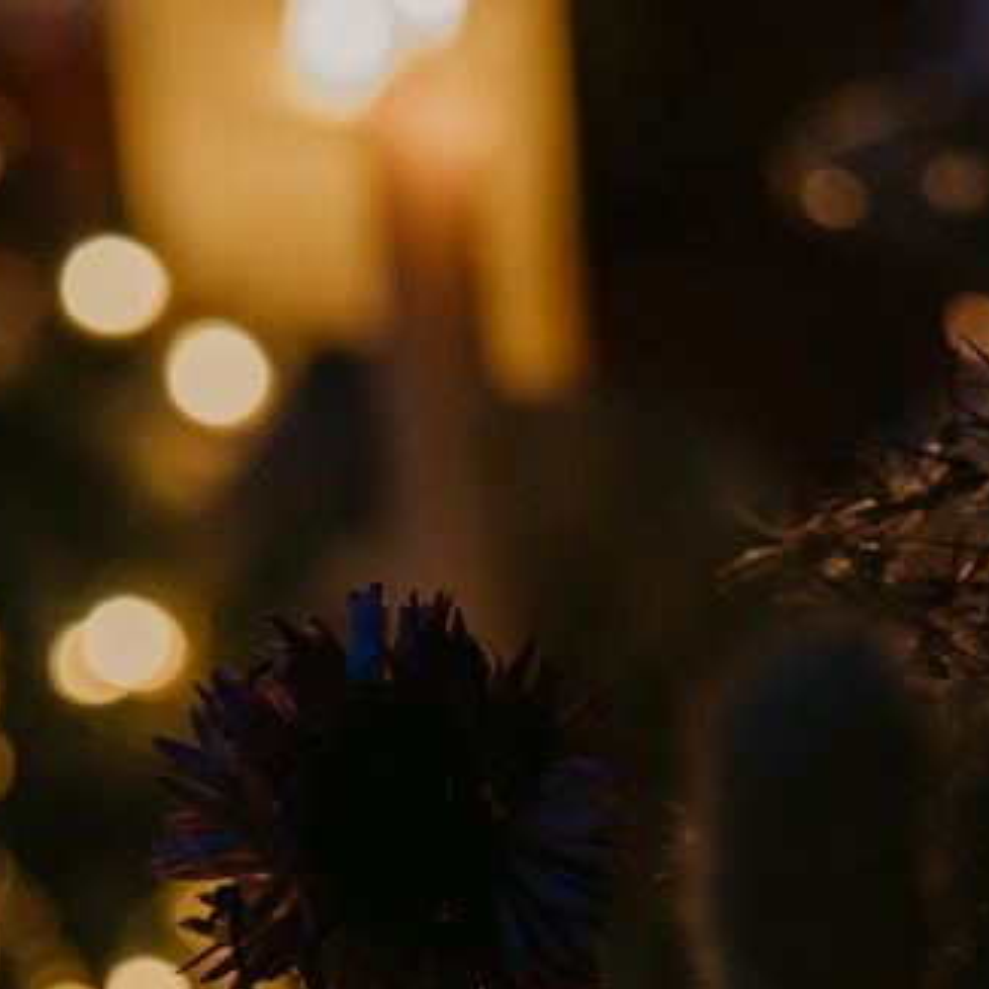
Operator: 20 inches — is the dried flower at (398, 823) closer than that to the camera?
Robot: yep
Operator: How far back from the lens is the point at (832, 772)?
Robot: The camera is 30.9 centimeters from the point at (832, 772).
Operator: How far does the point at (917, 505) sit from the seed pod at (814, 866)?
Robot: The distance is about 6.2 centimeters.
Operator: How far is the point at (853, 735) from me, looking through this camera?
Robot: Looks like 31.0 centimeters.
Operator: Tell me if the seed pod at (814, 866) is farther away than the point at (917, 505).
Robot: nope
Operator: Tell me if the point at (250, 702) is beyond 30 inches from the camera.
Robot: nope
